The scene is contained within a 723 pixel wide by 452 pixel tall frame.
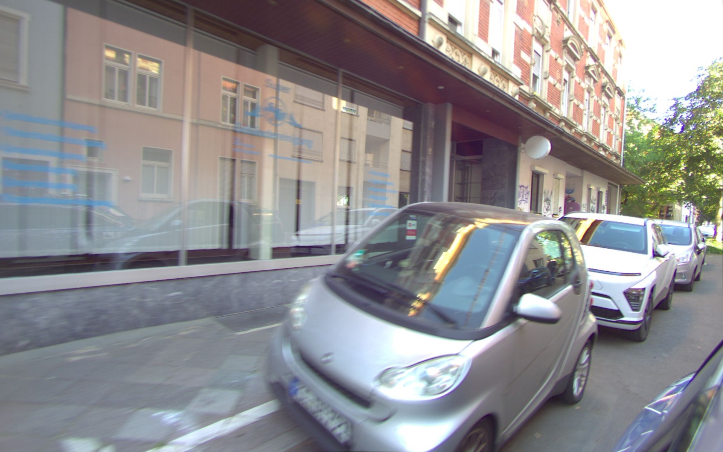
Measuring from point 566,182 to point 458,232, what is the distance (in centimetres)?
1339

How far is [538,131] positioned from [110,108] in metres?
9.40

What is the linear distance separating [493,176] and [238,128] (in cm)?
754

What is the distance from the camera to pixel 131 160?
4.15 meters

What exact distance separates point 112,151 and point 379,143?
14.4ft

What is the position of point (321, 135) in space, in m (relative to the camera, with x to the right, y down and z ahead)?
(-0.58, -1.35, 6.08)

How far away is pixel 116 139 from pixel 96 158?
28 cm

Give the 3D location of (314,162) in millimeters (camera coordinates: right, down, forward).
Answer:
(-678, -925, 6024)

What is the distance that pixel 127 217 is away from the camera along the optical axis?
163 inches

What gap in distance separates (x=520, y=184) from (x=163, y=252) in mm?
9574

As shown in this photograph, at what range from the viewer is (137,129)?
4.21 metres

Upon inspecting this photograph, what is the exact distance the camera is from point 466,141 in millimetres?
10816

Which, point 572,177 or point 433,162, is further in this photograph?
point 572,177

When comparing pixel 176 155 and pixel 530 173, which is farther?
pixel 530 173

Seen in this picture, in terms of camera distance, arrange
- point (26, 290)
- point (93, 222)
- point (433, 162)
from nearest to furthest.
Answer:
point (26, 290)
point (93, 222)
point (433, 162)

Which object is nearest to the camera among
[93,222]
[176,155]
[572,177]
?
[93,222]

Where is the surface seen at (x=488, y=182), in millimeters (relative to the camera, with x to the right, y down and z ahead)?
(3578, -1039, 10168)

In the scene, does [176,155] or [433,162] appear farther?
[433,162]

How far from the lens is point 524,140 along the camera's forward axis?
10775 millimetres

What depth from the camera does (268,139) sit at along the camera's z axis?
4.99 m

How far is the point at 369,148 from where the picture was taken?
6.89 m

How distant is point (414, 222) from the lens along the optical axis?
2883mm

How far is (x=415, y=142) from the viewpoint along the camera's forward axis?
7427 millimetres
